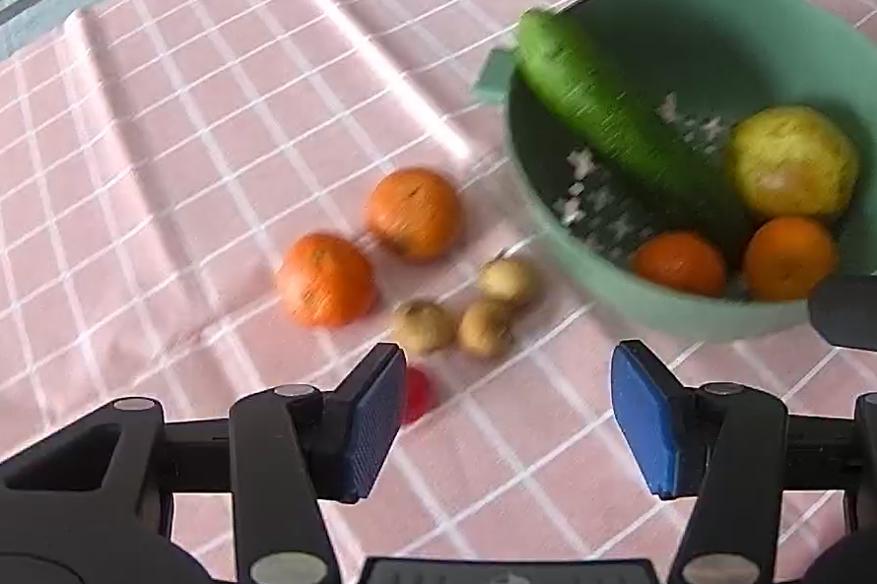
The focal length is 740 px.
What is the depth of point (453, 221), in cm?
34.4
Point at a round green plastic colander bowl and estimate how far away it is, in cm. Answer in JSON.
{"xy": [849, 79], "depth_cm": 34.5}
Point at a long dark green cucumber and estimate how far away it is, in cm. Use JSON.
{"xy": [618, 113], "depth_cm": 30.9}
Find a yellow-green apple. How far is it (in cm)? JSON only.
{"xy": [795, 162], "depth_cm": 31.6}
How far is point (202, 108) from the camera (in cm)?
43.5
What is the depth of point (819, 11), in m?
0.344
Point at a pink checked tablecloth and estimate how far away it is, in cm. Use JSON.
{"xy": [160, 118], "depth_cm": 43.2}
